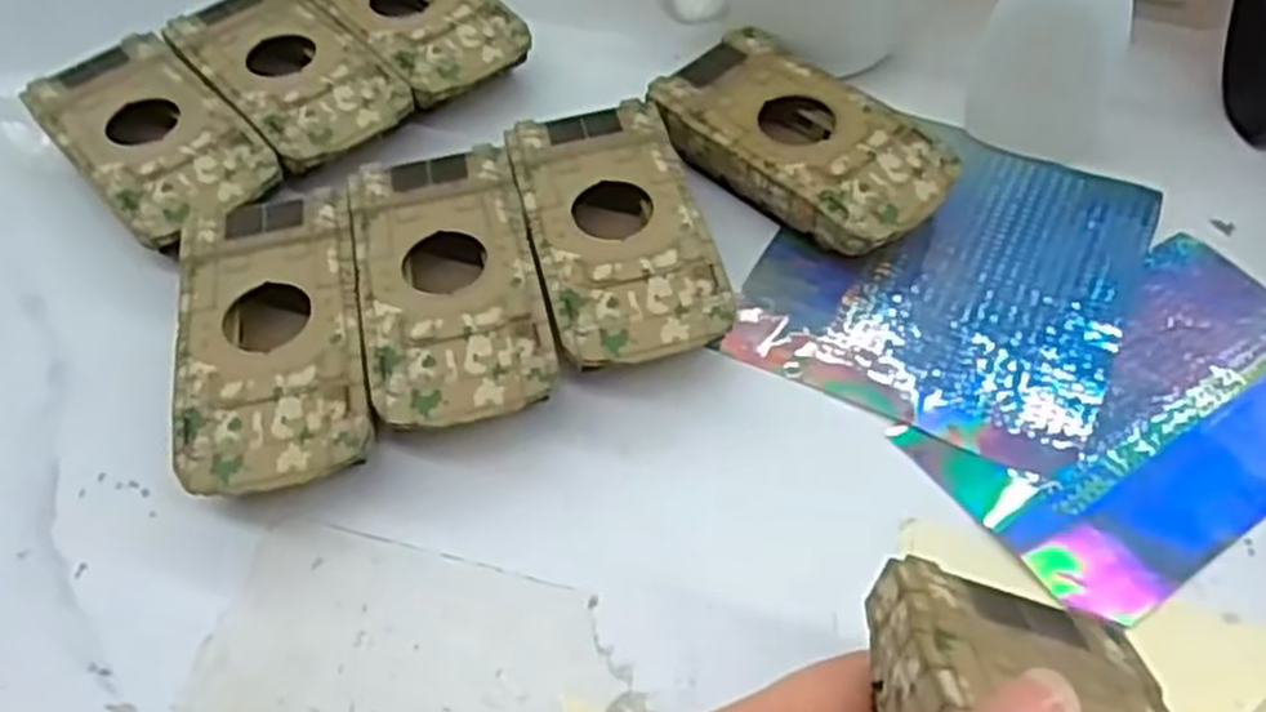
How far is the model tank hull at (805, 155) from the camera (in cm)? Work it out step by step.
Edge pixels: (681, 68), (925, 220)
Actual size ≈ 9.3 cm
Apparent size = sqrt((925 - 681)^2 + (220 - 68)^2) = 287 px
Focal length ≈ 1000 px
Depth = focal length * actual size / apparent size = 1000 * 9.3 / 287 = 32.4 cm
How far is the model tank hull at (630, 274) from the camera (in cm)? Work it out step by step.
Edge pixels: (590, 112), (658, 358)
Actual size ≈ 7.8 cm
Apparent size = sqrt((658 - 590)^2 + (358 - 112)^2) = 255 px
Depth = focal length * actual size / apparent size = 1000 * 7.8 / 255 = 30.6 cm
